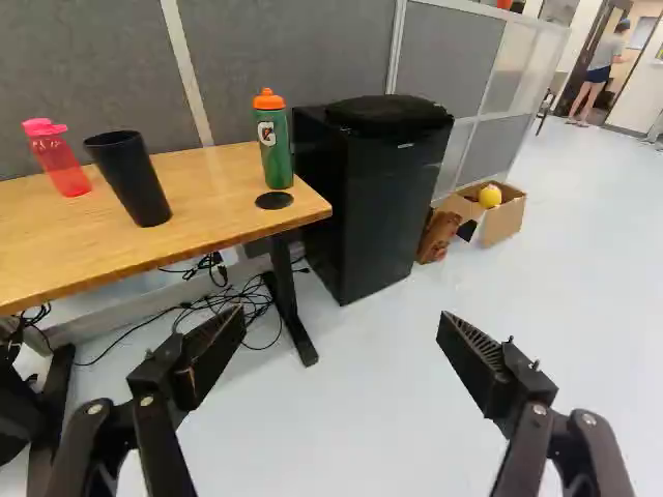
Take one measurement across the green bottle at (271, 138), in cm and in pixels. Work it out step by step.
Real span ≈ 6.4 cm
Edges: (259, 140), (288, 136)
Span in pixels = sqrt((288 - 259)^2 + (140 - 136)^2) = 29 px
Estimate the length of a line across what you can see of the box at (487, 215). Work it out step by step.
Real span ≈ 42.0 cm
Edges: (472, 185), (500, 240)
Span in pixels = sqrt((500 - 472)^2 + (240 - 185)^2) = 62 px
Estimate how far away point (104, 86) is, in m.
0.65
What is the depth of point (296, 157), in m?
1.06
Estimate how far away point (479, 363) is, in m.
0.13
